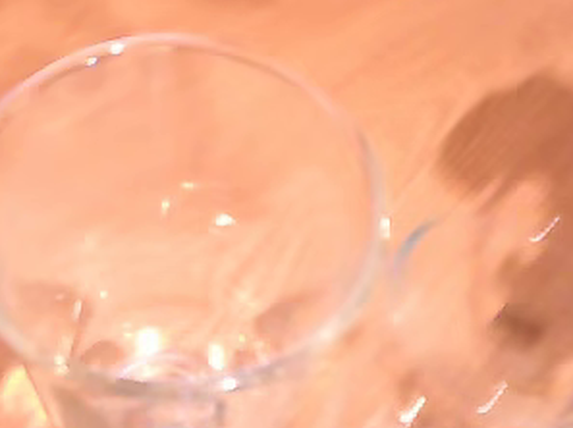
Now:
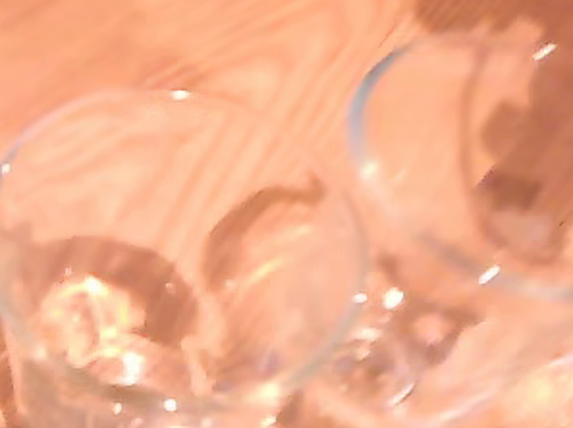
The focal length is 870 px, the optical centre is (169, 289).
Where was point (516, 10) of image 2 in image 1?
[520, 166]
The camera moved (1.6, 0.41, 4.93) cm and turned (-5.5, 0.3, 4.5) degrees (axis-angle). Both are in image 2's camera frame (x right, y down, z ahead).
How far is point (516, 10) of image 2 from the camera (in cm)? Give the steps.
In image 1: (520, 166)
Lens distortion: small
With the camera's turn undone = (520, 166) rotated by (5.5, -0.3, -4.5) degrees = (507, 52)
Shift in y = 52 − 10 = 42 px
Pixels from centre = 52 − 289 = -237 px
Depth = (focal length × move down − pixels from centre × move ahead) / shift = (870 × 0.41 − (-237) × 4.93) / 42 = (356.7 − (-1168.41)) / 42 = 1525.11 / 42 = 36.3 cm
